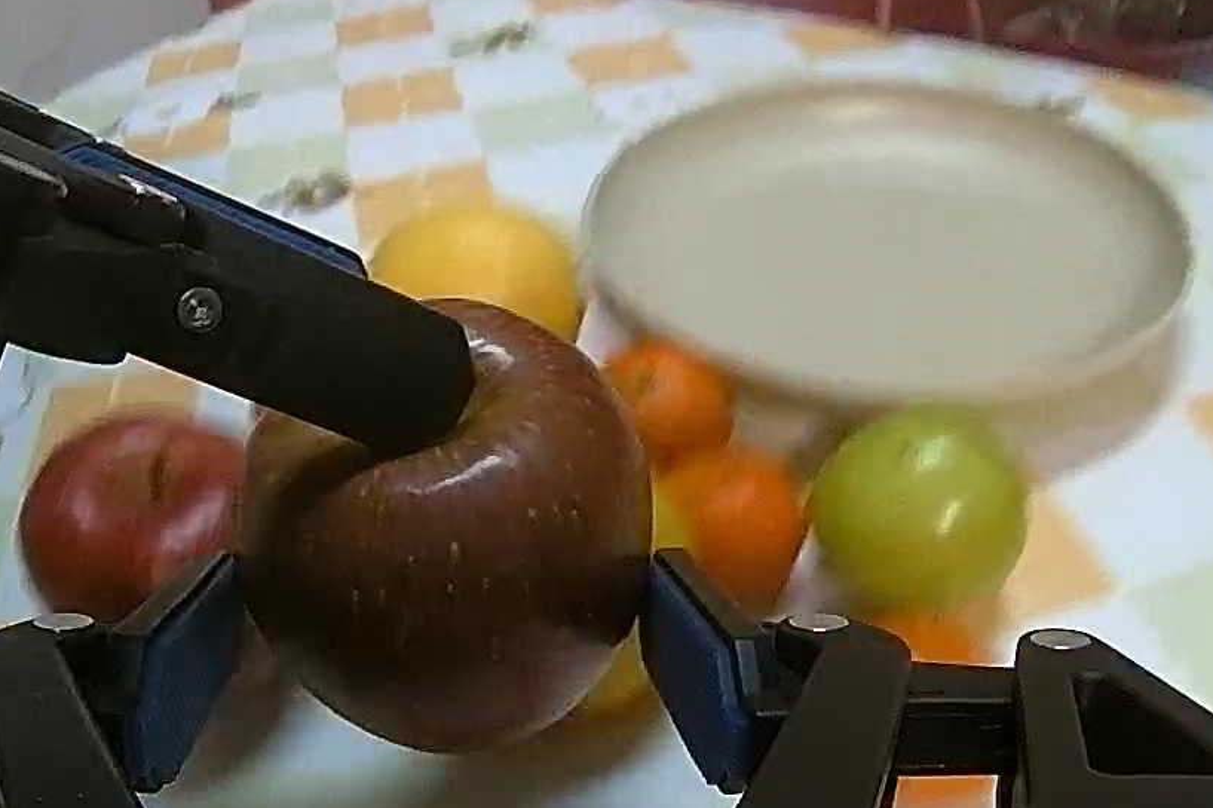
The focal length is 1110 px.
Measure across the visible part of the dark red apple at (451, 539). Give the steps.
Actual size ≈ 5.3 cm
Edge pixels: (278, 655), (630, 421)
Apparent size = √((630 - 278)² + (655 - 421)²) = 423 px
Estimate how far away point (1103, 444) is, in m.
0.260
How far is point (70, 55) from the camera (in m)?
1.299
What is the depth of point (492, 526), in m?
0.122
